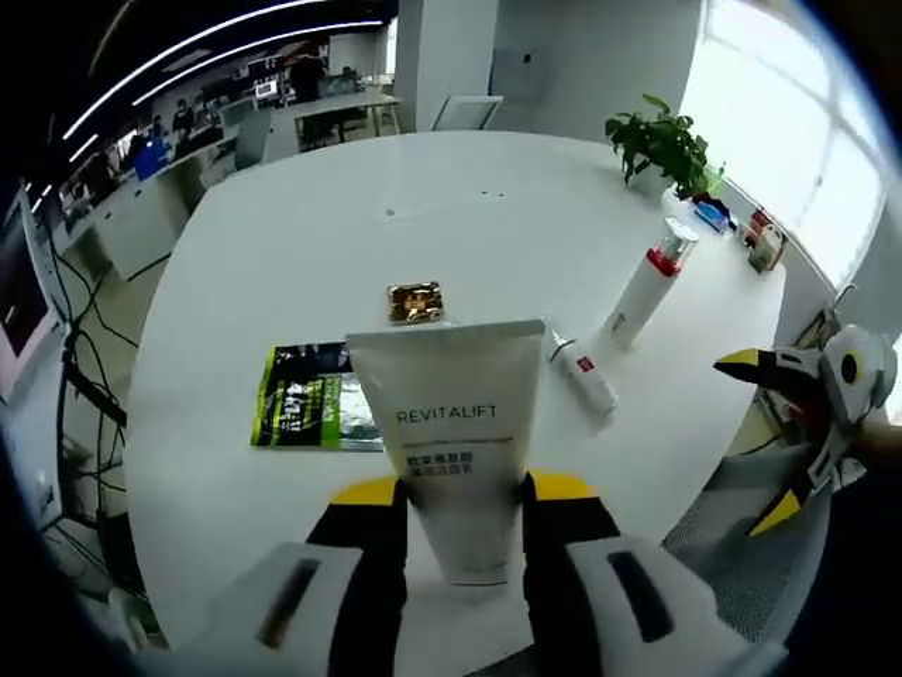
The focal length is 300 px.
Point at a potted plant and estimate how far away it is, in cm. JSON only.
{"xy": [663, 141], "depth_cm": 56.7}
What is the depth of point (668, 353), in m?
0.339
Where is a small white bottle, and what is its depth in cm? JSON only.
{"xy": [582, 375], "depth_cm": 27.3}
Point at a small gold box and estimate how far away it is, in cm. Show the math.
Position in the image: (415, 301)
Endpoints: (389, 306), (441, 300)
Apparent size = sqrt((441 - 389)^2 + (306 - 300)^2) = 52 px
Actual size: about 6.2 cm
Distance from the camera = focal length * actual size / apparent size = 300 * 6.2 / 52 = 35.8 cm
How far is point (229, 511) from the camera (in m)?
0.179
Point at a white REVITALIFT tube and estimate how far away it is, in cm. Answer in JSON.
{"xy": [454, 423], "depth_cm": 8.7}
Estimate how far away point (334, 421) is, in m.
0.251
